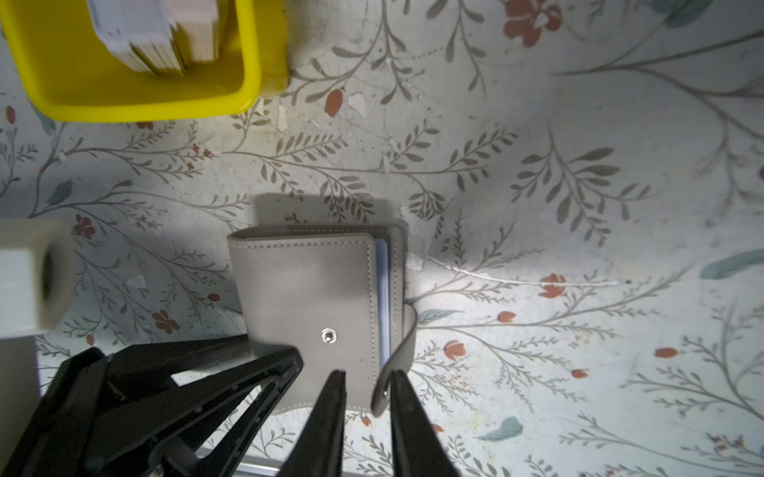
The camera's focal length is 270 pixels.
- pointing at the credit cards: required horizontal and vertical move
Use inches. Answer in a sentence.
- You point straight at the credit cards after moving 2.5 in to the left and 4.0 in up.
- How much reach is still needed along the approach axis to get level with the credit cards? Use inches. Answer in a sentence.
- To be level with the credit cards, the gripper must still advance 1.5 in.
